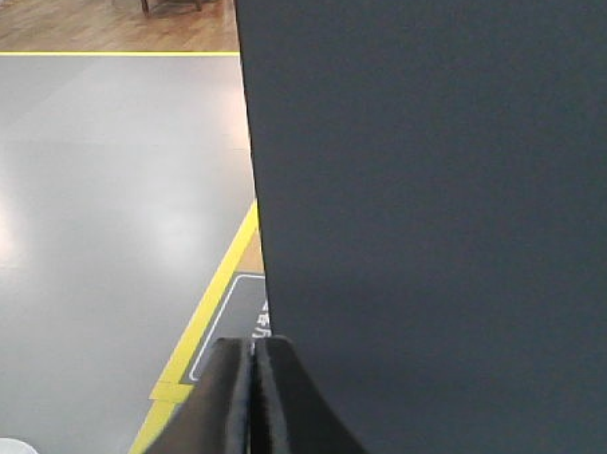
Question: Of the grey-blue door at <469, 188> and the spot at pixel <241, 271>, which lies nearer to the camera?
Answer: the grey-blue door at <469, 188>

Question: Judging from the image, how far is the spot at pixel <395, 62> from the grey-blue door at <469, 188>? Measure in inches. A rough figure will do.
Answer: 4 in

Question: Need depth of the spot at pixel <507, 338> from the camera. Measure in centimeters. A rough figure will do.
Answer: 51 cm

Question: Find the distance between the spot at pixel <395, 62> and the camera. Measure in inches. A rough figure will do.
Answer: 16 in

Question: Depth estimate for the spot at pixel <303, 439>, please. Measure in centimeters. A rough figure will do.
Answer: 8 cm

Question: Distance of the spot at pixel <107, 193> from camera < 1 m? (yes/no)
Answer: no

